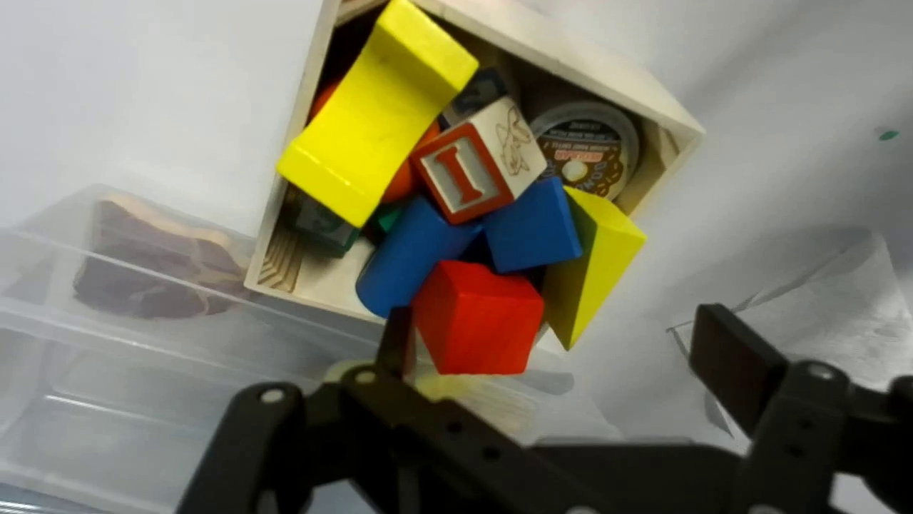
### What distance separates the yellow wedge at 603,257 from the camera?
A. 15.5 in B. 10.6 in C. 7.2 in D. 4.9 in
C

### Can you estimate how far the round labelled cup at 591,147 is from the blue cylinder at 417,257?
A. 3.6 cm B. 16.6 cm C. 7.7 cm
C

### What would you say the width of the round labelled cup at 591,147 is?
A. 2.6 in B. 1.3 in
B

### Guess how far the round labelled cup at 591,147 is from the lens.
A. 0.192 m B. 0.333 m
A

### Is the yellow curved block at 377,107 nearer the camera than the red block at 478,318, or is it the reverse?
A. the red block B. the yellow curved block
B

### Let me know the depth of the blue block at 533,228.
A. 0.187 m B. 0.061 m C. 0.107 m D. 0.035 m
A

